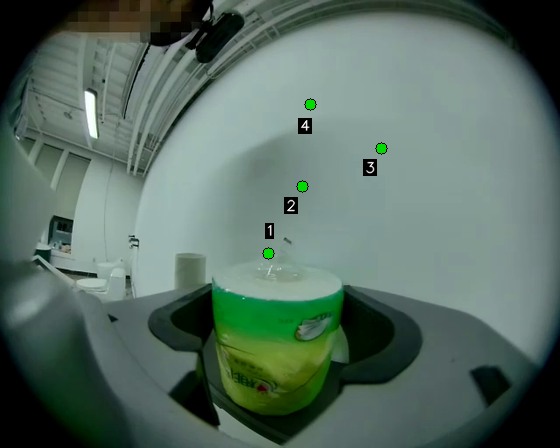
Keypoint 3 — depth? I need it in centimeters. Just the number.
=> 11
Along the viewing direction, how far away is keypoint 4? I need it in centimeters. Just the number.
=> 17
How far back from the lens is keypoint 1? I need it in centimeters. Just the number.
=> 16
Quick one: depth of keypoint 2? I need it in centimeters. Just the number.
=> 15
